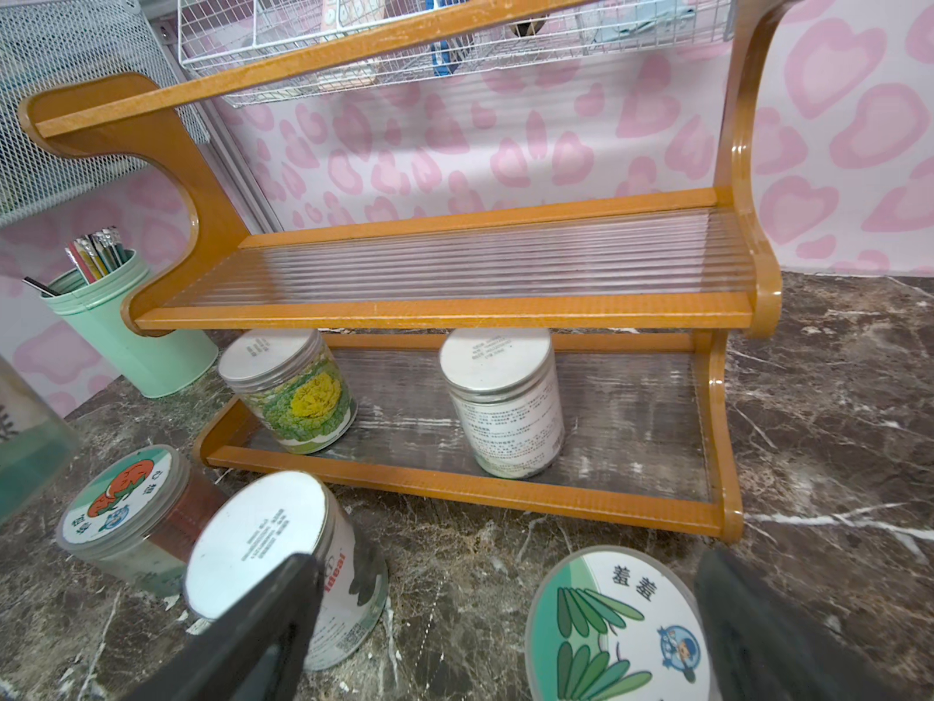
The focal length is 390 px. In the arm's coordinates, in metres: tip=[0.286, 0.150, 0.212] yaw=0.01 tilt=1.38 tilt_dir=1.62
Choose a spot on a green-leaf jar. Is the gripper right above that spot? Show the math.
Green-leaf jar: at (613, 631)
Going straight down, the gripper lands: below the picture
Offset right in the picture ≈ 0.028 m
Offset up in the picture ≈ 0.026 m
Picture right, in the arm's axes = (cos(yaw), sin(yaw)) = (cos(0.01), sin(0.01)) = (1.000, 0.010)
Picture up, in the arm's axes = (-sin(yaw), cos(yaw)) = (-0.010, 1.000)
Move = offset right × picture right + offset up × picture up = 0.028 × (1.000, 0.010) + 0.026 × (-0.010, 1.000) = (0.028, 0.026) m
New position = tip + move = (0.286, 0.150) + (0.028, 0.026) = (0.314, 0.176) m
Length of the move = √(0.028² + 0.026²) = 0.038 m
Lined up (within 0.02 m)? 0.038 ≥ 0.02, so no
